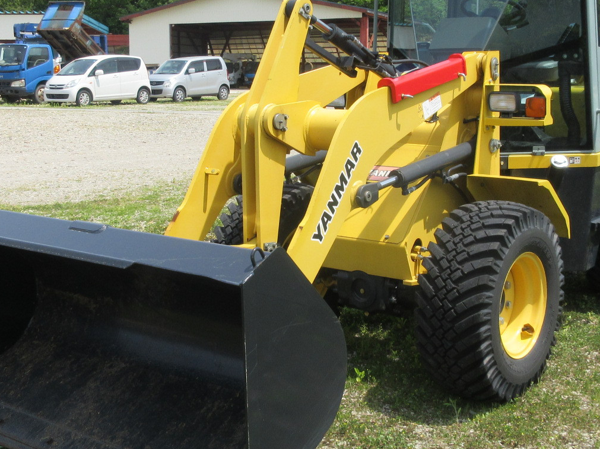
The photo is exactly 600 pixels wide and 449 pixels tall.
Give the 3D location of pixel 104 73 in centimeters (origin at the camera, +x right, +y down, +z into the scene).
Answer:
(-573, -446, 2483)

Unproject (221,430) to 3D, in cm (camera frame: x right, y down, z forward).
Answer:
(-30, 81, 335)

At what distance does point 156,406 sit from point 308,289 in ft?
3.06

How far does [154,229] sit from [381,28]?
3197mm

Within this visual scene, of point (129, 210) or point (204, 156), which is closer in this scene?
point (204, 156)

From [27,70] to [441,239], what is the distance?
2383 cm

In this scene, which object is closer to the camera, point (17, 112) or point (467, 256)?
point (467, 256)

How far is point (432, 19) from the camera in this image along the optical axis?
5212 mm

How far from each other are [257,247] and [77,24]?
29.3 metres

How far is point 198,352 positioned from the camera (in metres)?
3.63

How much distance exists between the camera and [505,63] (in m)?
4.99

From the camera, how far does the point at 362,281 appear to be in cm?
446

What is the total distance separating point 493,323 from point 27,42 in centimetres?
2784

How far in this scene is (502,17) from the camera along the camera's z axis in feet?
16.2

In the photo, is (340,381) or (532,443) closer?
(340,381)

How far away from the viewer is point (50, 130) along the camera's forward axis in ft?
58.3

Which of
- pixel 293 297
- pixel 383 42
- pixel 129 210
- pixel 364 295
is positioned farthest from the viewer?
pixel 129 210

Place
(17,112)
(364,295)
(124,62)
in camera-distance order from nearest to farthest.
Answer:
(364,295)
(17,112)
(124,62)

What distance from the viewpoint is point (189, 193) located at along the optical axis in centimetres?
404

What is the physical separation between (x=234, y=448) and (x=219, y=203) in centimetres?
128

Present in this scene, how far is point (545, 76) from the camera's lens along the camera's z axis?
16.2 feet

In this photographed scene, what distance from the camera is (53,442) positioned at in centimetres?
351

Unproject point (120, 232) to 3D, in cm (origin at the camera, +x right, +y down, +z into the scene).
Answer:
(-69, 3, 328)
